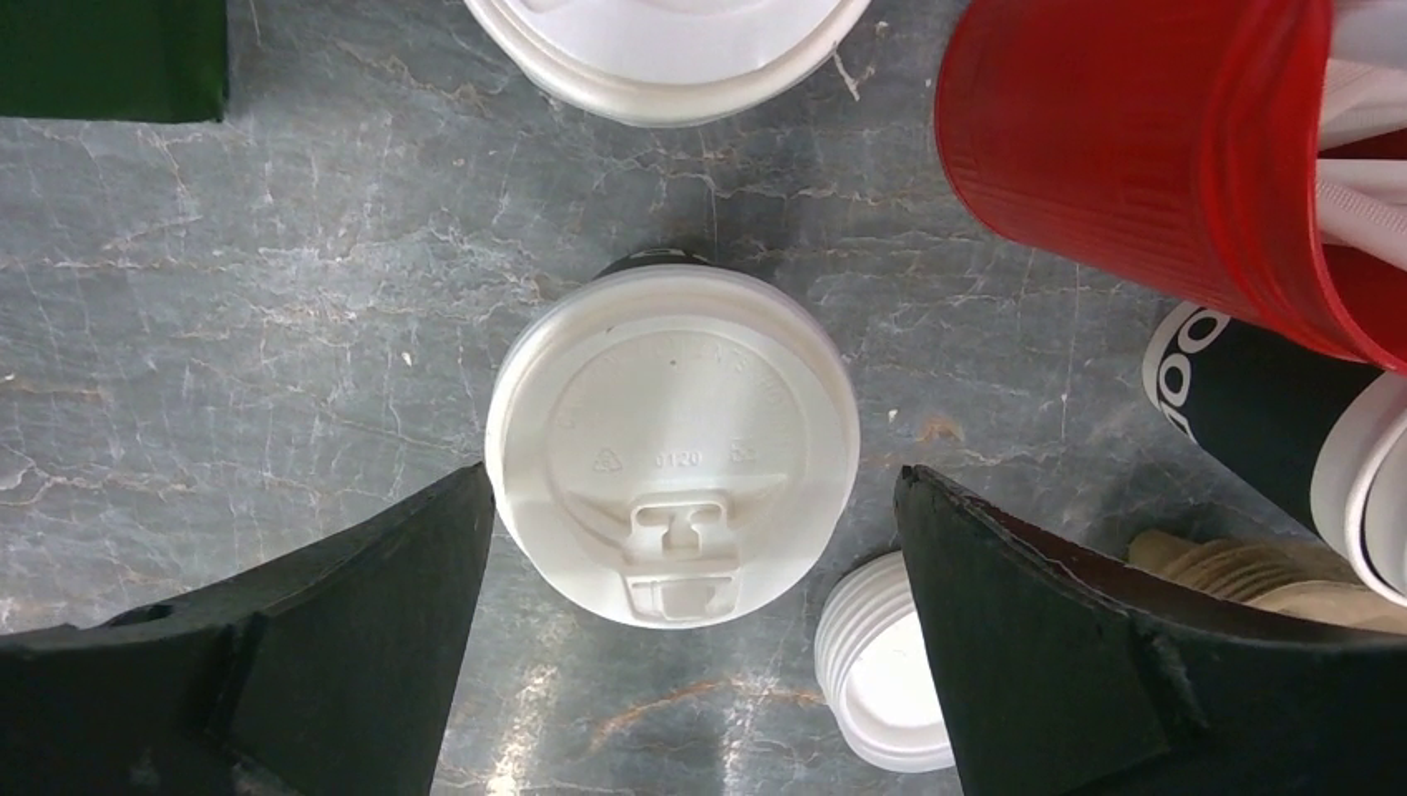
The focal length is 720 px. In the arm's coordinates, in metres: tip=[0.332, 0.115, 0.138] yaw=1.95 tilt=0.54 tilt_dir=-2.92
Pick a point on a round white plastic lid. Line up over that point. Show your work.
Round white plastic lid: at (671, 435)
Where the gripper would land: (687, 453)
Gap right in the image: about -0.004 m
Gap up in the image: about 0.004 m
Image right, in the arm's axes = (cos(yaw), sin(yaw)) = (cos(1.95), sin(1.95)) = (-0.370, 0.929)
Image up, in the arm's axes = (-sin(yaw), cos(yaw)) = (-0.929, -0.370)
Move = gap right * image right + gap up * image up = -0.004 * (-0.370, 0.929) + 0.004 * (-0.929, -0.370) = (-0.002, -0.005) m
New position = tip + move = (0.332, 0.115) + (-0.002, -0.005) = (0.330, 0.110) m
Length of the move = sqrt((-0.002)^2 + (-0.005)^2) = 0.005 m
Lined up to begin with (within 0.02 m)? 0.005 < 0.02, so yes
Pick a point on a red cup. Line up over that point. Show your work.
Red cup: at (1125, 115)
Where the gripper would land: (687, 453)
Gap right in the image: about 0.093 m
Gap up in the image: about 0.072 m
Image right, in the arm's axes = (cos(yaw), sin(yaw)) = (cos(1.95), sin(1.95)) = (-0.370, 0.929)
Image up, in the arm's axes = (-sin(yaw), cos(yaw)) = (-0.929, -0.370)
Move = gap right * image right + gap up * image up = 0.093 * (-0.370, 0.929) + 0.072 * (-0.929, -0.370) = (-0.101, 0.060) m
New position = tip + move = (0.332, 0.115) + (-0.101, 0.060) = (0.231, 0.175) m
Length of the move = sqrt((-0.101)^2 + 0.060^2) = 0.117 m
Lined up to begin with (within 0.02 m)? 0.117 >= 0.02, so no
